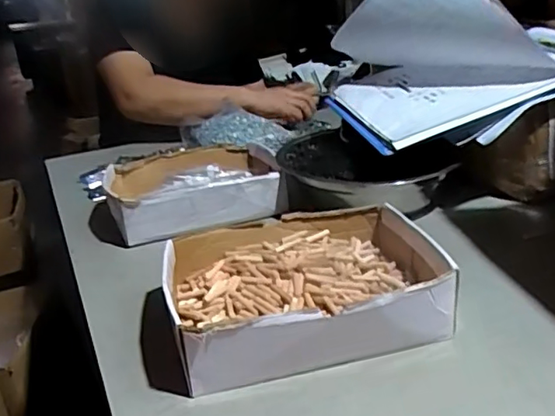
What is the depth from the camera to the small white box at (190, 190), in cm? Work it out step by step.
Opposite edges: (109, 210), (278, 173)
Actual size parallel to the image plane ≈ 25.3 cm
Size in the image = √((278 - 109)² + (210 - 173)²) = 173 px
Focal length ≈ 560 px
Distance = focal length × actual size / size in the image = 560 × 25.3 / 173 = 81.9 cm
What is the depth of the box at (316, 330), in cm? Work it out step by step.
Opposite edges: (172, 325), (454, 261)
Actual size parallel to the image plane ≈ 28.1 cm
Size in the image = √((454 - 172)² + (325 - 261)²) = 289 px
Distance = focal length × actual size / size in the image = 560 × 28.1 / 289 = 54.4 cm
